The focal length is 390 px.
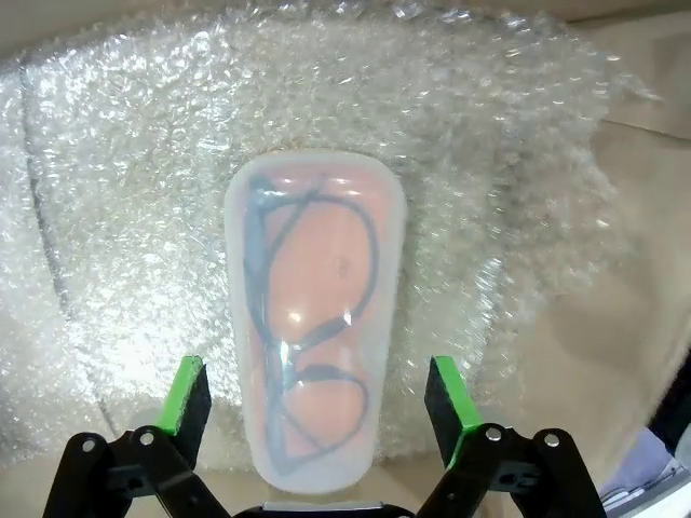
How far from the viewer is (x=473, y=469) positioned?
79mm

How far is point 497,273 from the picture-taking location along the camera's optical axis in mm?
168

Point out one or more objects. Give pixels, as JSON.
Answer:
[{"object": "pale pink glasses case", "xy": [314, 325]}]

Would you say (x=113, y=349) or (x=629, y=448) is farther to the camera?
(x=113, y=349)

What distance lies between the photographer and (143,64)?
12.0 centimetres

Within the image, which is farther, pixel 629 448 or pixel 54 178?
pixel 54 178

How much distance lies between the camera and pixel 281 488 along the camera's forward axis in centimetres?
19.1

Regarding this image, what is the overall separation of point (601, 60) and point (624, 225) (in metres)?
0.051

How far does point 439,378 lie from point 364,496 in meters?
0.128

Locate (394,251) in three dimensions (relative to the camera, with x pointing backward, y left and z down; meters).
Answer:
(-0.148, -0.019, -0.006)

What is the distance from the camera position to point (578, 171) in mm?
110

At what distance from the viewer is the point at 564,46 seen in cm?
10.3

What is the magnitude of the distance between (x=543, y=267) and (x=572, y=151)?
5.1 centimetres

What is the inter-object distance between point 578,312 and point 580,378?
25 millimetres

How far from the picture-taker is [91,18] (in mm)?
99

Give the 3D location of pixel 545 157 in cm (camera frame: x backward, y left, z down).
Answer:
(-12.5, -7.2, -4.0)

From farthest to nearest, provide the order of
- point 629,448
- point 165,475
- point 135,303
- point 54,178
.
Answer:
point 135,303
point 54,178
point 629,448
point 165,475

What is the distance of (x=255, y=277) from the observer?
0.140m
